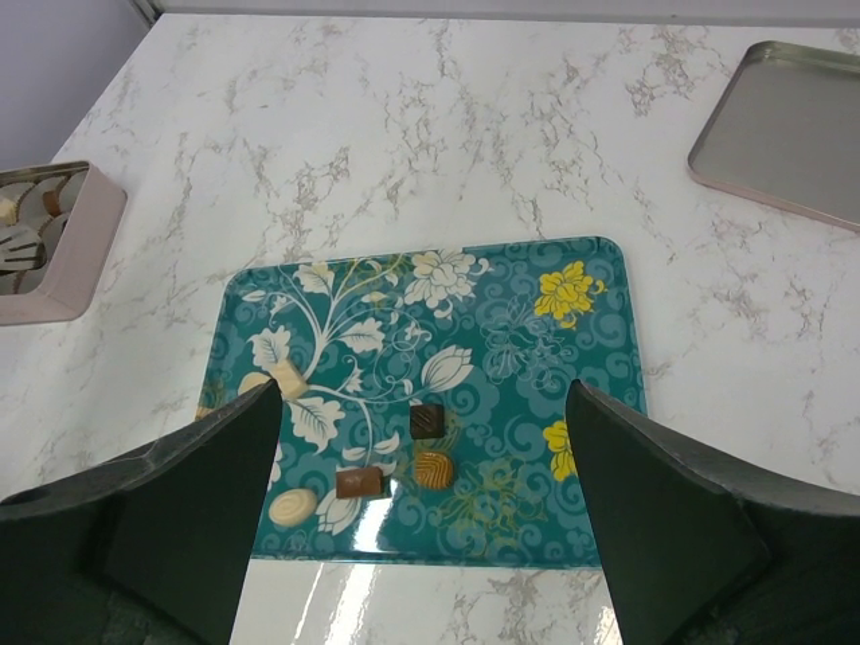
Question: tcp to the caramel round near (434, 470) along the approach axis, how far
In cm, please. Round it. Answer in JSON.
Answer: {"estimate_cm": 9}

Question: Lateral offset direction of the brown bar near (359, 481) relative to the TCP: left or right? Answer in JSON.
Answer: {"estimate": "left"}

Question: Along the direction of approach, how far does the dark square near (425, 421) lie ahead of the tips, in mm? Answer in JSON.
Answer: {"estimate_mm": 129}

